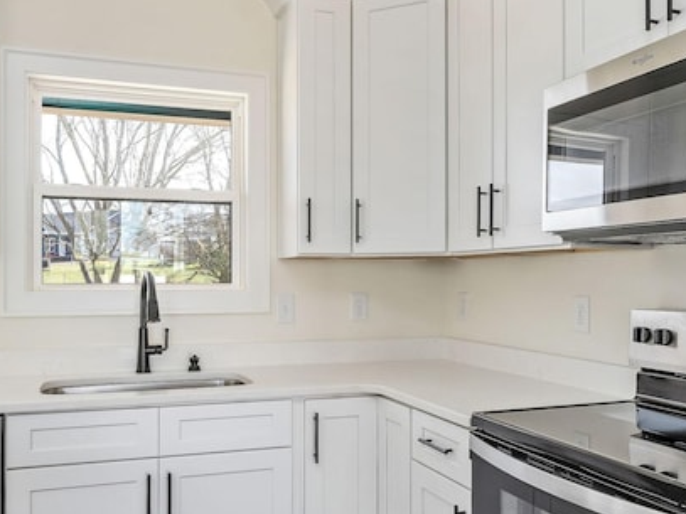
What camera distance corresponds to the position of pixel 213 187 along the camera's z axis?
302cm

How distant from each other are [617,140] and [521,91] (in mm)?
586

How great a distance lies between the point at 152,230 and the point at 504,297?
58.4 inches

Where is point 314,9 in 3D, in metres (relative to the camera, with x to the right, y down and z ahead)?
(-0.11, -0.97, 2.74)

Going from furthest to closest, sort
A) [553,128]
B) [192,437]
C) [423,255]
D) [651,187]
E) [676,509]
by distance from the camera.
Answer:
[423,255] → [192,437] → [553,128] → [651,187] → [676,509]

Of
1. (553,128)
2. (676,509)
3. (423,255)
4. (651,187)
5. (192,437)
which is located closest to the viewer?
(676,509)

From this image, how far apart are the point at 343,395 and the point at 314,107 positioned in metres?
1.12

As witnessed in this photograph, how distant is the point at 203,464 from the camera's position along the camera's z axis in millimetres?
2284

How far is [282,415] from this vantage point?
7.80ft

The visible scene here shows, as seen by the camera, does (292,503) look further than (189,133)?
No

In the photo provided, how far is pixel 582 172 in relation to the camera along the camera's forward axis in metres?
1.82

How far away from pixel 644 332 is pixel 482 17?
1.20 m

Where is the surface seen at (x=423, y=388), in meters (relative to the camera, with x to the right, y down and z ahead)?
(0.27, 0.44, 2.33)

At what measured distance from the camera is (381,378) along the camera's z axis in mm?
2586

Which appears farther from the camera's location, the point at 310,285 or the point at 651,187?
the point at 310,285

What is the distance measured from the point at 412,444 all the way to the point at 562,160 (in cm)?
99

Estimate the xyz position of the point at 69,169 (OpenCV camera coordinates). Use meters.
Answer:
(-1.11, -0.36, 2.82)

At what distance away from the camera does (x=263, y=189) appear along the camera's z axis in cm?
300

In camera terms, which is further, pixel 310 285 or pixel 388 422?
pixel 310 285

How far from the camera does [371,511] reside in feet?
8.07

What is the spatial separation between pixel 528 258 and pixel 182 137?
153 cm

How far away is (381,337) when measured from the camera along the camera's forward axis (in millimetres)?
3161

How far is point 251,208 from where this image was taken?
2990 millimetres
